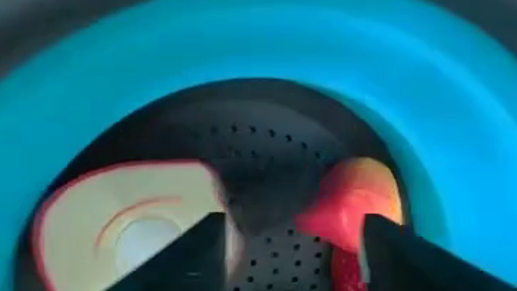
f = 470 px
What distance along the pointing axis separates the jaws from the red fruit at (351, 288)? Answer in a sentence. Answer: The red fruit at (351, 288) lies ahead of the gripper tips, along the gripper axis, by 4.7 centimeters.
Tell me which way, left or right, the TCP should go for the red fruit at (351, 288). Answer in a sentence. Answer: Measured against the claw, the red fruit at (351, 288) lies right.
Does the robot need to move its hand up or down, as its camera sees things, to point at the red fruit at (351, 288)? Answer in a sentence. Answer: In image space, the end effector points at the red fruit at (351, 288) after moving down.
